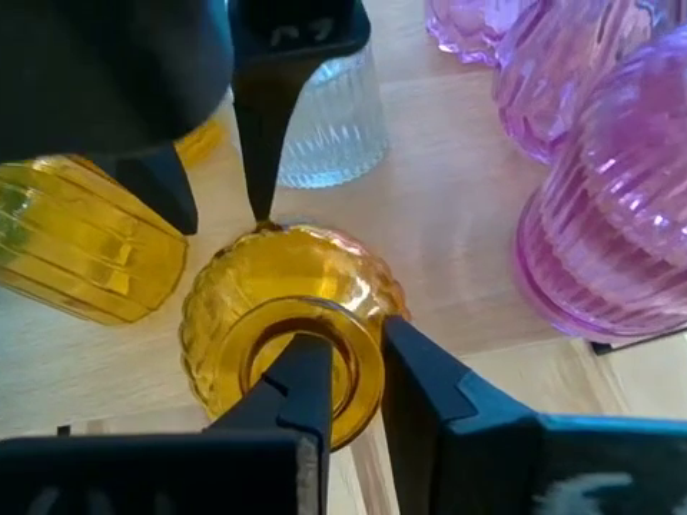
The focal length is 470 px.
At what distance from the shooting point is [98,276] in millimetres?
171

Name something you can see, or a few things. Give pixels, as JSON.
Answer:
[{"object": "amber vase", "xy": [286, 336]}]

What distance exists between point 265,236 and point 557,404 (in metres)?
0.267

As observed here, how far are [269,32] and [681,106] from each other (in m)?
0.083

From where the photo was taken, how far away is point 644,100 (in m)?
0.104

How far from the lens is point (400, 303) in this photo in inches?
4.69

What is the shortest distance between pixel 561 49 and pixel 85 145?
0.153 metres

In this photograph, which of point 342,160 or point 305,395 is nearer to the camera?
point 305,395

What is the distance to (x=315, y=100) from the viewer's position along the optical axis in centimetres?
16.3

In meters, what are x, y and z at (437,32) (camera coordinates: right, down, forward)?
(0.044, -0.106, 0.222)

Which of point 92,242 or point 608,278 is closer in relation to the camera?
point 608,278

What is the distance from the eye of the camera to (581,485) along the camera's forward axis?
0.038 metres

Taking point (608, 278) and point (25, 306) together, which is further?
point (25, 306)

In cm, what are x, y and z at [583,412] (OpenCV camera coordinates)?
(15.0, 9.8, 30.3)

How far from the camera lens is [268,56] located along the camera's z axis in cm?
9.3

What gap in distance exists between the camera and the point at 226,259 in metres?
0.113

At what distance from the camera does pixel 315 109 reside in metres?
0.168

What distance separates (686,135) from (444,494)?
0.083m
